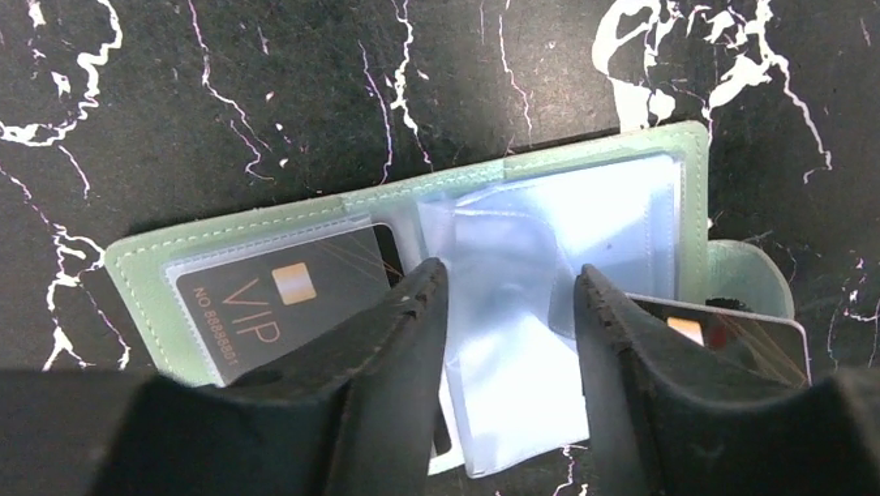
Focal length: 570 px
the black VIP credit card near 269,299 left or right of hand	left
